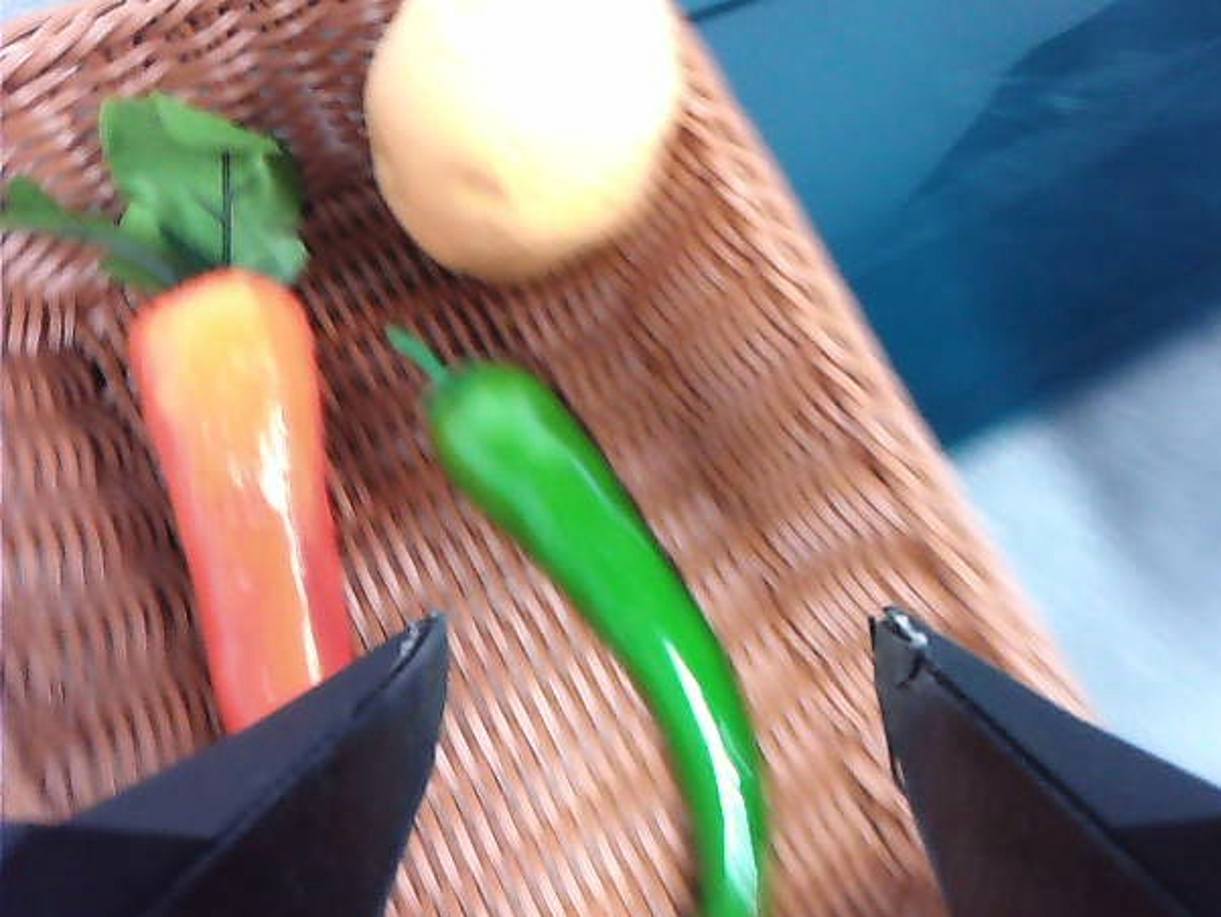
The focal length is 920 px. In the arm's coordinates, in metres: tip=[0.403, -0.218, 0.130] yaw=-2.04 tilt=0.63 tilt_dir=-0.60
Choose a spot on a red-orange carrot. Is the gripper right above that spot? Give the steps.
Red-orange carrot: pixel (236, 487)
Going straight down, the gripper lands at: (631, 666)
Offset right in the picture ≈ -0.087 m
Offset up in the picture ≈ 0.038 m
Picture right, in the arm's axes = (cos(yaw), sin(yaw)) = (cos(-2.04), sin(-2.04)) = (-0.452, -0.892)
Picture up, in the arm's axes = (-sin(yaw), cos(yaw)) = (0.892, -0.452)
Move = offset right * picture right + offset up * picture up = -0.087 * (-0.452, -0.892) + 0.038 * (0.892, -0.452) = (0.073, 0.060) m
New position = tip + move = (0.403, -0.218) + (0.073, 0.060) = (0.476, -0.158) m
Length of the move = sqrt(0.073^2 + 0.060^2) = 0.094 m
Lined up (within 0.02 m)? 0.094 >= 0.02, so no
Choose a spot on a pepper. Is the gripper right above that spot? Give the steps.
Pepper: pixel (611, 558)
Going straight down, the gripper lands at: (631, 666)
Offset right in the picture ≈ -0.005 m
Offset up in the picture ≈ 0.023 m
Picture right, in the arm's axes = (cos(yaw), sin(yaw)) = (cos(-2.04), sin(-2.04)) = (-0.452, -0.892)
Picture up, in the arm's axes = (-sin(yaw), cos(yaw)) = (0.892, -0.452)
Move = offset right * picture right + offset up * picture up = -0.005 * (-0.452, -0.892) + 0.023 * (0.892, -0.452) = (0.023, -0.006) m
New position = tip + move = (0.403, -0.218) + (0.023, -0.006) = (0.426, -0.224) m
Length of the move = sqrt(0.023^2 + (-0.006)^2) = 0.024 m
Lined up (within 0.02 m)? 0.024 >= 0.02, so no
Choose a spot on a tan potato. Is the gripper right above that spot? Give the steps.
Tan potato: pixel (524, 112)
Going straight down, the gripper lands at: (631, 666)
Offset right in the picture ≈ -0.025 m
Offset up in the picture ≈ 0.109 m
Picture right, in the arm's axes = (cos(yaw), sin(yaw)) = (cos(-2.04), sin(-2.04)) = (-0.452, -0.892)
Picture up, in the arm's axes = (-sin(yaw), cos(yaw)) = (0.892, -0.452)
Move = offset right * picture right + offset up * picture up = -0.025 * (-0.452, -0.892) + 0.109 * (0.892, -0.452) = (0.109, -0.027) m
New position = tip + move = (0.403, -0.218) + (0.109, -0.027) = (0.512, -0.245) m
Length of the move = sqrt(0.109^2 + (-0.027)^2) = 0.112 m
Lined up (within 0.02 m)? 0.112 >= 0.02, so no
